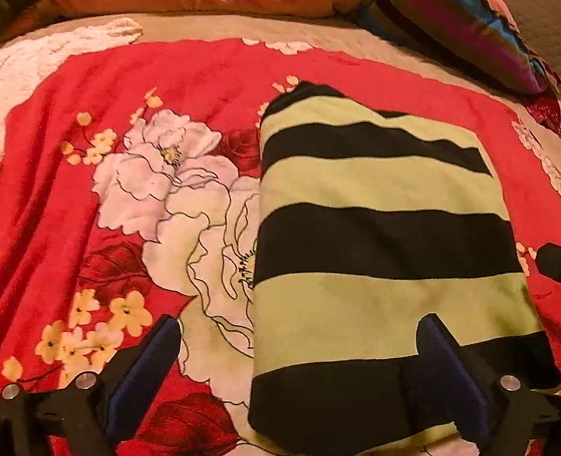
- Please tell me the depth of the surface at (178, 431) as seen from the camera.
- 13.3 cm
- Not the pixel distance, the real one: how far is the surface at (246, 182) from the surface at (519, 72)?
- 80.5 cm
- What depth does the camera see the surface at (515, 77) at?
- 54.9 cm
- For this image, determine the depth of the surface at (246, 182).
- 24.9 cm
